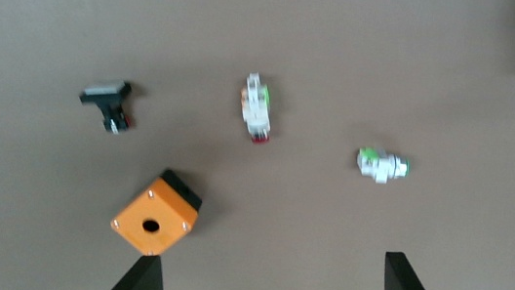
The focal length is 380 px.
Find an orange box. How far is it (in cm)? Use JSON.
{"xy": [163, 213], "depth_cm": 46.4}
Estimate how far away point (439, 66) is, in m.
0.48
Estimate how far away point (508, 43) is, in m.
0.47
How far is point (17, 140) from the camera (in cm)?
50.2
